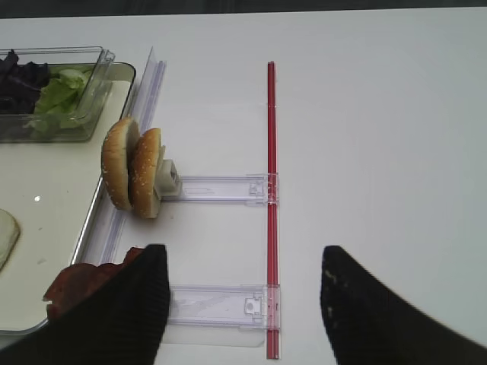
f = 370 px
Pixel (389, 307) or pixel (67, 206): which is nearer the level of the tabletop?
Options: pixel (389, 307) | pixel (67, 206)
pixel (67, 206)
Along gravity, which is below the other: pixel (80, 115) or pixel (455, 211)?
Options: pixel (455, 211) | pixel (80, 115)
pixel (455, 211)
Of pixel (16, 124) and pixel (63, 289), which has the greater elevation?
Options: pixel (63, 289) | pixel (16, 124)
pixel (63, 289)
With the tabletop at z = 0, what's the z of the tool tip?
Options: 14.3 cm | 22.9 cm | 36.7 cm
22.9 cm
